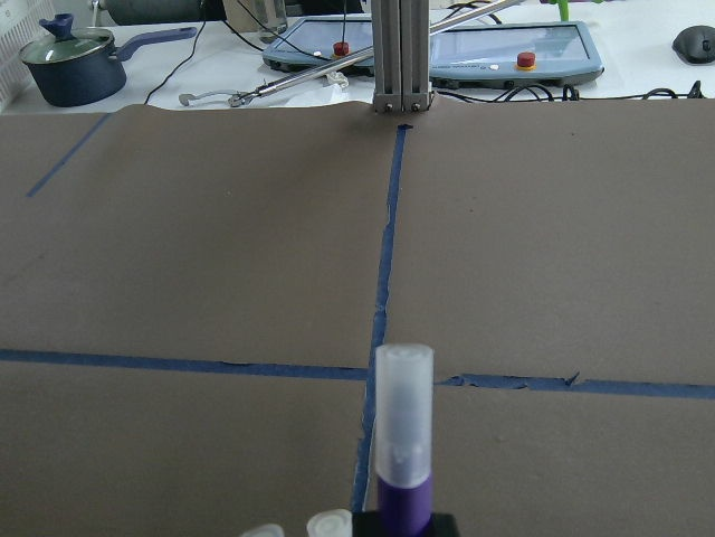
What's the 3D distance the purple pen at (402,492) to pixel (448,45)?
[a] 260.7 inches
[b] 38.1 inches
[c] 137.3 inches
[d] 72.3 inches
[b]
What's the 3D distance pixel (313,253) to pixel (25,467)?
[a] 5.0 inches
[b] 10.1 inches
[b]
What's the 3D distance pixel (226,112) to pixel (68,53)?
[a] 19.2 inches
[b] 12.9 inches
[a]
